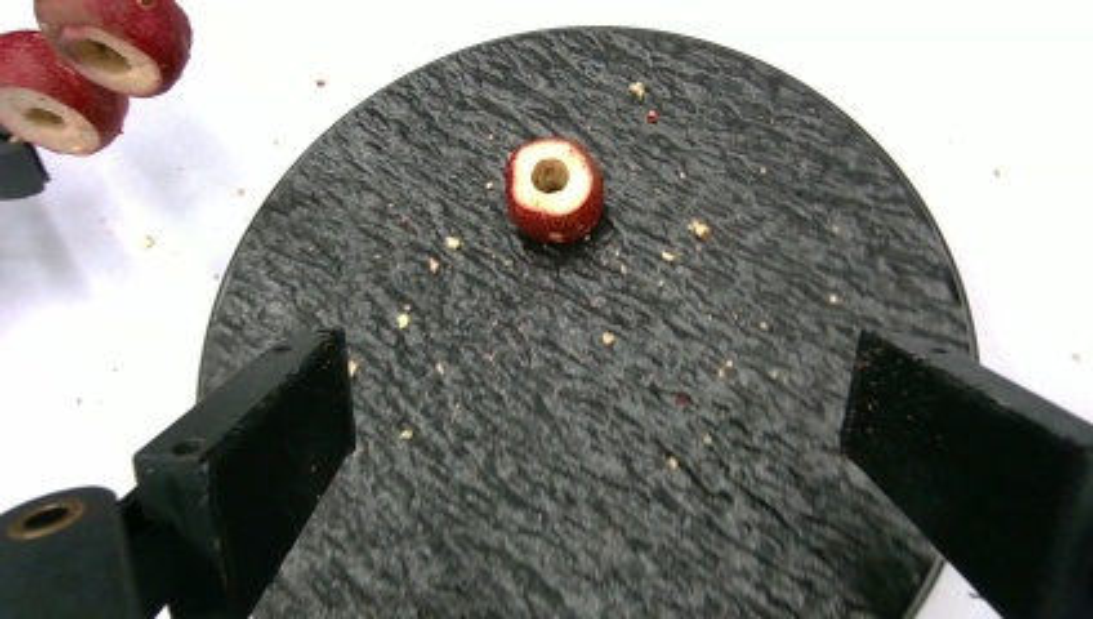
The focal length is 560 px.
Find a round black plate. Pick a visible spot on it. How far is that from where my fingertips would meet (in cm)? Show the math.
Where the fingertips would meet: at (589, 341), depth ≈ 11.2 cm
Round black plate: at (720, 233), depth ≈ 16.5 cm
Ahead = object depth - fingertip depth = 16.5 - 11.2 = 5.3 cm
Right of the fingertips ≈ 4.3 cm
Down from the fingertips ≈ -2.9 cm
Distance = sqrt(ahead^2 + right^2 + down^2) = sqrt(5.3^2 + 4.3^2 + (-2.9)^2) = 7.4 cm
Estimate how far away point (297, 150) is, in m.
0.219
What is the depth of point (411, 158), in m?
0.188
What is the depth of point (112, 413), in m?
0.191
